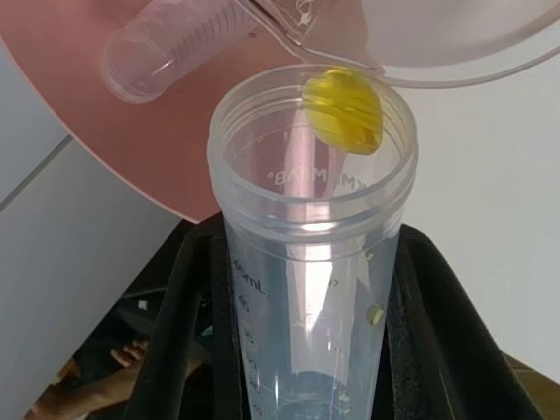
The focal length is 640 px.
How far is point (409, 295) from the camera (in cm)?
10.7
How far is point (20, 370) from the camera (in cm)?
60.5
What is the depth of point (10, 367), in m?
0.58
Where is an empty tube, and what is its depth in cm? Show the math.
Location: (172, 41)
Edges: (142, 9), (195, 68)
Apparent size = sqrt((195 - 142)**2 + (68 - 9)**2) = 79 px
True size ~ 2.9 cm
Depth = focal length * true size / apparent size = 640 * 2.9 / 79 = 23.5 cm
